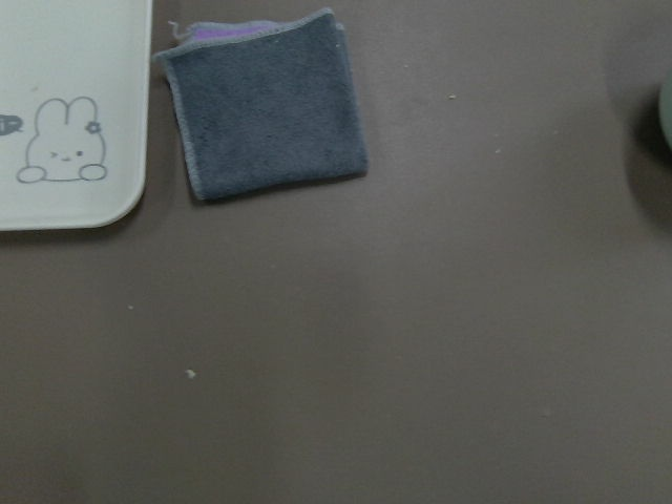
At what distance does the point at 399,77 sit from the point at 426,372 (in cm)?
21.2

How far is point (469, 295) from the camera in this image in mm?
328

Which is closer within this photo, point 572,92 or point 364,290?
point 364,290

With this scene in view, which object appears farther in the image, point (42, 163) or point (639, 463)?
point (42, 163)

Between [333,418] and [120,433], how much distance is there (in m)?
0.133

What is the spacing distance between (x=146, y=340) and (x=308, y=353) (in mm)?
105

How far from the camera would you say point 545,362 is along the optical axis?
32.1 cm

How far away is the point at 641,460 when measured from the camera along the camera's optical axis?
0.310 m

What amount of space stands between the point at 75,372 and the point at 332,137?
227 millimetres

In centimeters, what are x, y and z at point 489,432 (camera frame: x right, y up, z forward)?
(9.7, -11.6, 31.0)

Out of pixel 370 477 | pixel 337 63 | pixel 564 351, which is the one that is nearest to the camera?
pixel 370 477

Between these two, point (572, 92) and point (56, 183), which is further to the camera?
point (572, 92)

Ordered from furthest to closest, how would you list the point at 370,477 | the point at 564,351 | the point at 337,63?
the point at 337,63 → the point at 564,351 → the point at 370,477

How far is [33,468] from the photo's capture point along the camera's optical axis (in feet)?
0.968

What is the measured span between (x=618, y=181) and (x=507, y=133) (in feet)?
0.284

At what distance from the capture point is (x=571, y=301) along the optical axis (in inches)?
13.00

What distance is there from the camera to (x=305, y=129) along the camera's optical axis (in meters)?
0.336

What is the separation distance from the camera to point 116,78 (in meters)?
0.348

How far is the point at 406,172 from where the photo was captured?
34.4 centimetres

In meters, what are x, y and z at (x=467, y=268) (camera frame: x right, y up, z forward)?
(0.089, -0.012, 0.332)

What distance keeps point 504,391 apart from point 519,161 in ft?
0.528

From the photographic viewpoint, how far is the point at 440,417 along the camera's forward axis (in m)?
0.311

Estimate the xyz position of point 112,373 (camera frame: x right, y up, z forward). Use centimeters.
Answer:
(-14.3, -7.8, 30.9)
